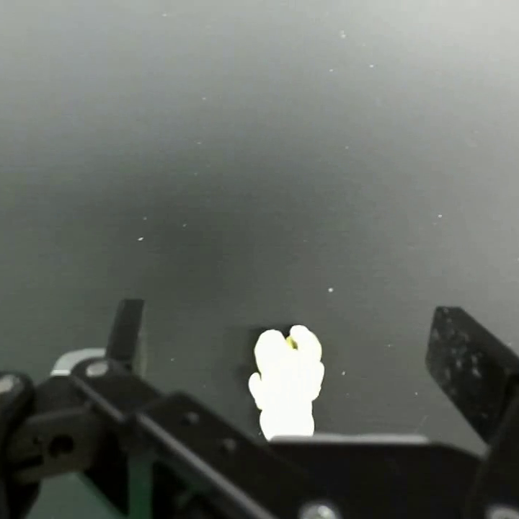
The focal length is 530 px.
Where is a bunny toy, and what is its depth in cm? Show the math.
Location: (287, 386)
Edges: (248, 386), (324, 378)
Size in the image = √((324 - 248)² + (386 - 378)²) = 76 px
True size ≈ 5.0 cm
Distance from the camera = focal length × true size / size in the image = 530 × 5.0 / 76 = 34.9 cm
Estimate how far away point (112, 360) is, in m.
0.121
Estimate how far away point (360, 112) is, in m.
0.296
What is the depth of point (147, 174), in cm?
31.5
